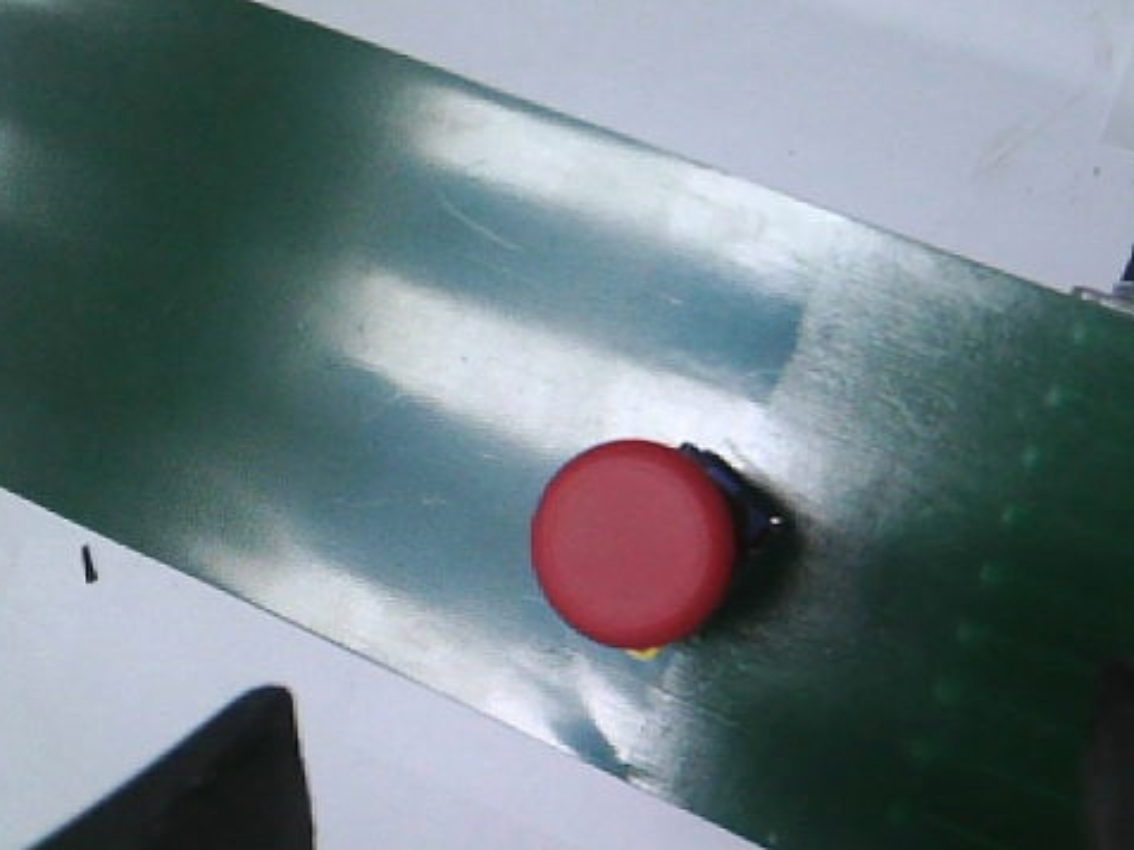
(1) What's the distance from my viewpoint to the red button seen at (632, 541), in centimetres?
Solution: 17.9 cm.
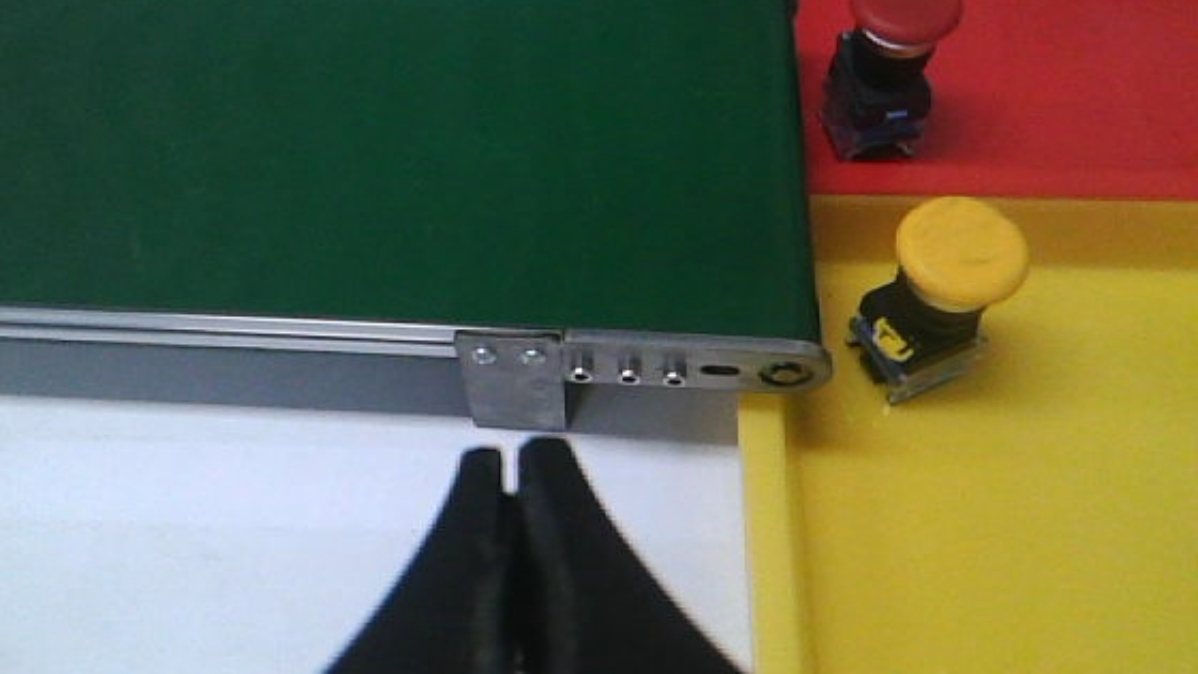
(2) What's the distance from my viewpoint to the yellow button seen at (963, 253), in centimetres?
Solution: 31.8 cm.
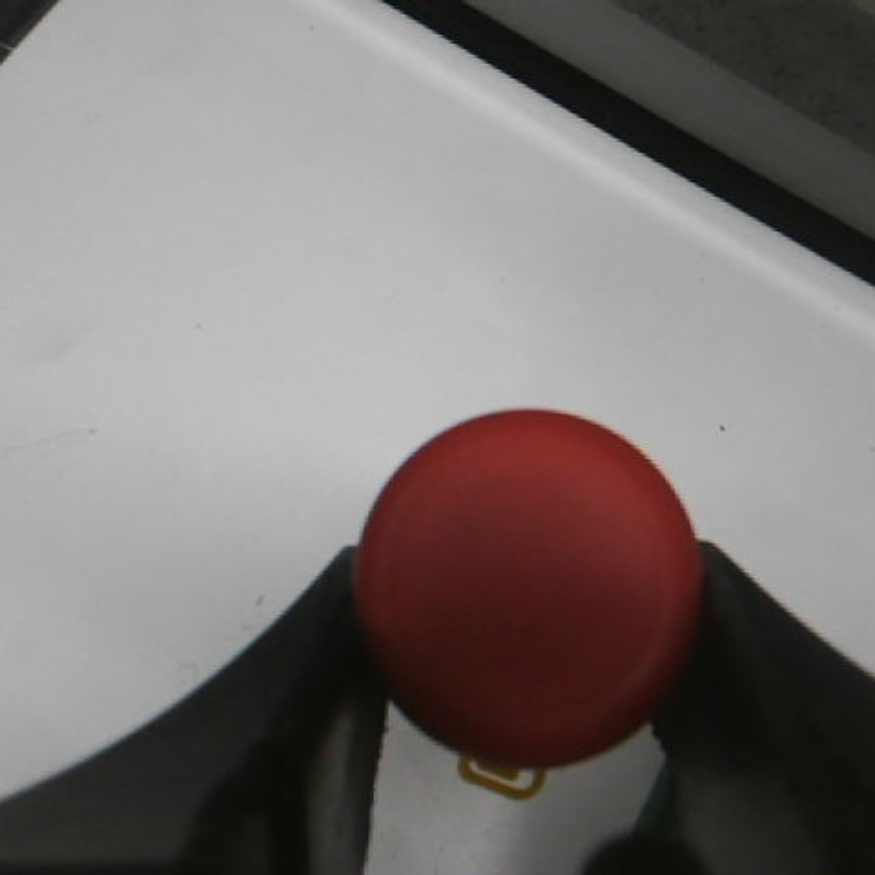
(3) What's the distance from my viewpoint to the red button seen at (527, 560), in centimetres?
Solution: 10.0 cm.
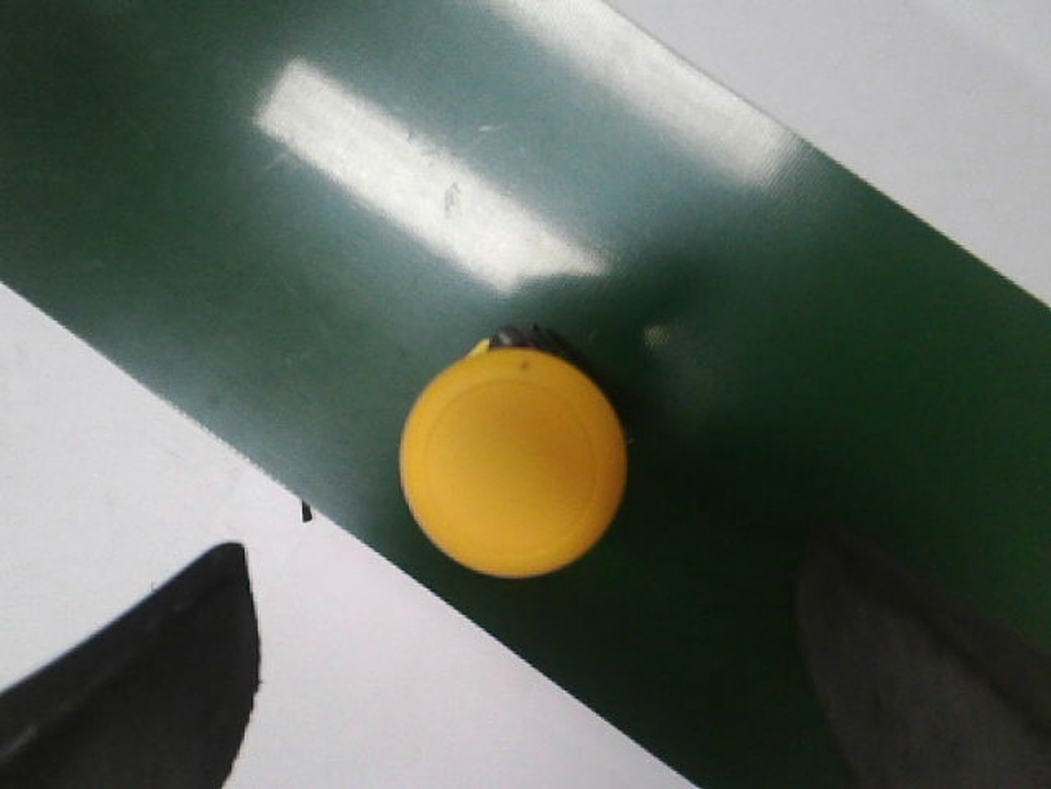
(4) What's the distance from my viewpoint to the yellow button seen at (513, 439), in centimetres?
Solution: 11.5 cm.
